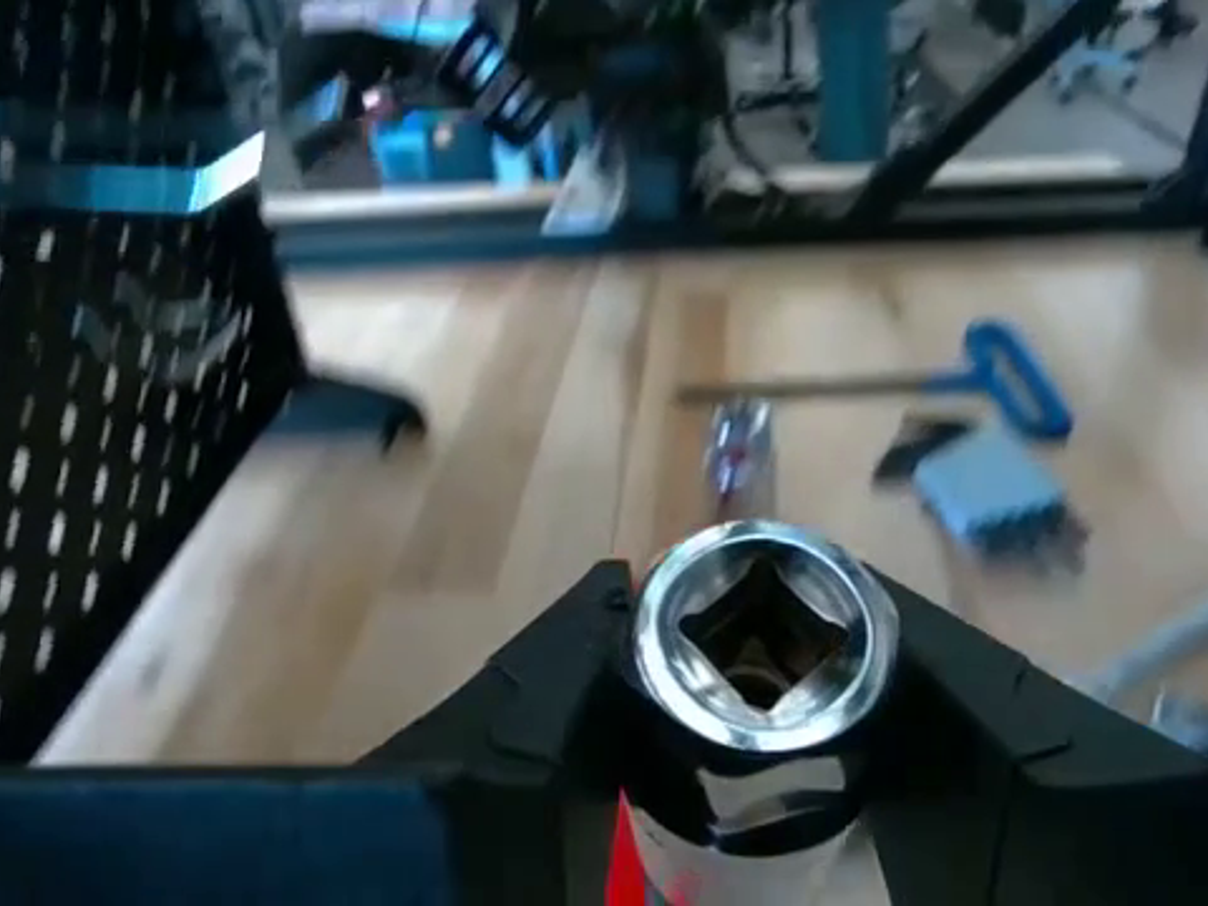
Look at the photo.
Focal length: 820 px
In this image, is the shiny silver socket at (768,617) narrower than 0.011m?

No

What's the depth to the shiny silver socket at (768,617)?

Somewhere near 3.6in.

